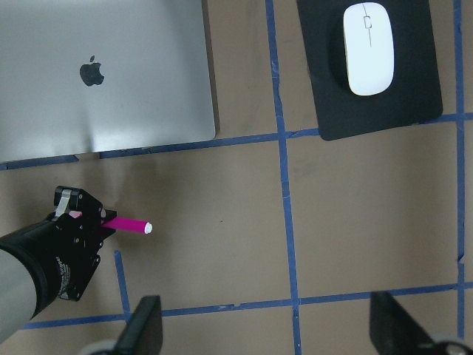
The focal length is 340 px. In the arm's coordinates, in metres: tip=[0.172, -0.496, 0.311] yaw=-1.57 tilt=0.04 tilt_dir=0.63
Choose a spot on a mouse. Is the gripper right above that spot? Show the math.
Mouse: pixel (366, 22)
Spot straight below the gripper: (252, 200)
Offset right in the image ≈ 0.142 m
Offset up in the image ≈ 0.221 m
Image right, in the arm's axes = (cos(yaw), sin(yaw)) = (cos(-1.57), sin(-1.57)) = (0.001, -1.000)
Image up, in the arm's axes = (-sin(yaw), cos(yaw)) = (1.000, 0.001)
Move = offset right · image right + offset up · image up = 0.142 · (0.001, -1.000) + 0.221 · (1.000, 0.001) = (0.221, -0.142) m
Target = tip + move = (0.172, -0.496) + (0.221, -0.142) = (0.393, -0.638) m
Length of the move = √(0.221² + (-0.142)²) = 0.263 m
Lined up (within 0.02 m)? 0.263 ≥ 0.02, so no
